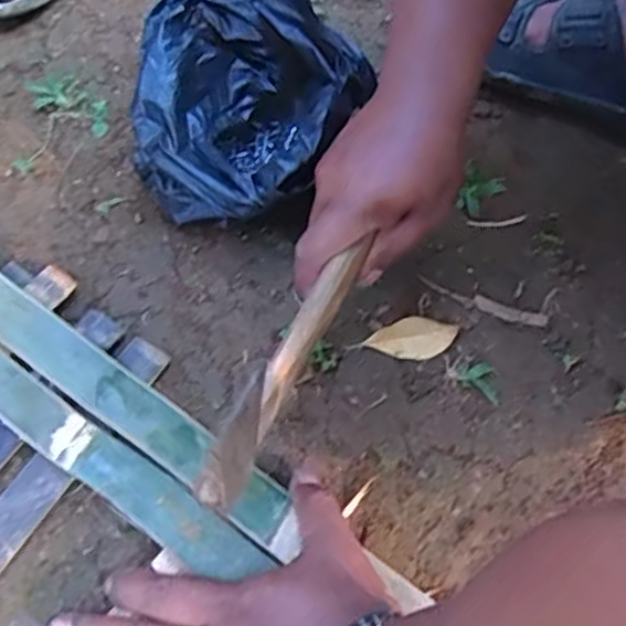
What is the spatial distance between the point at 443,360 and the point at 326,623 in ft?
0.618

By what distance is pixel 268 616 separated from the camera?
1.227 ft

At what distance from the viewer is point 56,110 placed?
60.7 cm

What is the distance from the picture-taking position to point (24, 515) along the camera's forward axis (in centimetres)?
44.2

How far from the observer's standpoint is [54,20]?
0.658 meters

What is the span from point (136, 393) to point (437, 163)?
229 millimetres

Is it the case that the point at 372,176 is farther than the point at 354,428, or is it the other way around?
the point at 354,428

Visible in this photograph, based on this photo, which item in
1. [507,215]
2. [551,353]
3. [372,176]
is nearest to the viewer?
[372,176]

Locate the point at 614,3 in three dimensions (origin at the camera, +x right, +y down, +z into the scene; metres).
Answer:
(0.234, -0.239, 0.540)

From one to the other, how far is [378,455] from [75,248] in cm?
26.7

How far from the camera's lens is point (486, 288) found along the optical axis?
1.722ft

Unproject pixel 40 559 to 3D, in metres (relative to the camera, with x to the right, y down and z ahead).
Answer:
(-0.156, 0.138, 0.442)

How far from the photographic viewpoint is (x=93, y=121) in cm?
60.2

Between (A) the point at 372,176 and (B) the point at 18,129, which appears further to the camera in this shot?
(B) the point at 18,129

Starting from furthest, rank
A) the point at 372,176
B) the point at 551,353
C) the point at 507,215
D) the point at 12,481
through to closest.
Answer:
the point at 507,215, the point at 551,353, the point at 12,481, the point at 372,176

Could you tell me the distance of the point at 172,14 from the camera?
49.9 centimetres

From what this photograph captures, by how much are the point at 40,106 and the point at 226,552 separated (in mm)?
400

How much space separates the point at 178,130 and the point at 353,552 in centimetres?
29.4

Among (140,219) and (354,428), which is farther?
(140,219)

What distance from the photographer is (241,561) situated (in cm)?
41.8

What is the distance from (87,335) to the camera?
0.496 metres

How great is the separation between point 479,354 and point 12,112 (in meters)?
0.436

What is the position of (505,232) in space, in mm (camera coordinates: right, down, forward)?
(144, -62, 546)
